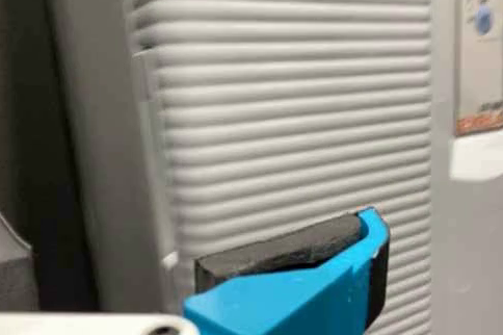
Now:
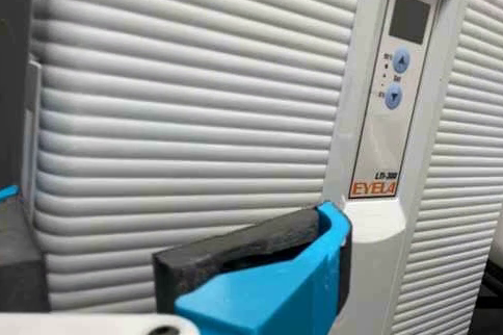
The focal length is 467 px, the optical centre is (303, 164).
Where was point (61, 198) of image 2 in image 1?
[185, 172]
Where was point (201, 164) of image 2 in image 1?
[305, 120]
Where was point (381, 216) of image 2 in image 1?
[493, 151]
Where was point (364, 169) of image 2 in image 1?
[468, 103]
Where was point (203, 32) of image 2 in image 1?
out of view
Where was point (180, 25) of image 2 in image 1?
out of view
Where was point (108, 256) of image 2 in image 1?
[237, 224]
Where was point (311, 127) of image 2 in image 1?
[405, 65]
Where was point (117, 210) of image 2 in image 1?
[237, 177]
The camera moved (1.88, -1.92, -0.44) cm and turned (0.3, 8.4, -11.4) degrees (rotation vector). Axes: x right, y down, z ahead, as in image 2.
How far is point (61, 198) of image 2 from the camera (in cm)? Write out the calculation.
Match in image 1: (185, 172)
Lens distortion: small
Corrected for the turn = (185, 172) rotated by (-0.3, -8.4, 11.4) degrees = (110, 143)
Shift in y = 143 − 198 = -55 px
Pixels from centre = 143 − 164 = -21 px
Depth = (focal length × move down − pixels from centre × move ahead) / shift = (467 × (-1.92) − (-21) × (-0.44)) / (-55) = (-896.64 − 9.24) / (-55) = -905.88 / (-55) = 16.5 cm
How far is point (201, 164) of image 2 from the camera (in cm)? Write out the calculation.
Match in image 1: (305, 120)
Lens distortion: small
Corrected for the turn = (305, 120) rotated by (-0.3, -8.4, 11.4) degrees = (245, 117)
Shift in y = 117 − 164 = -47 px
Pixels from centre = 117 − 164 = -47 px
Depth = (focal length × move down − pixels from centre × move ahead) / shift = (467 × (-1.92) − (-47) × (-0.44)) / (-47) = (-896.64 − 20.68) / (-47) = -917.32 / (-47) = 19.5 cm
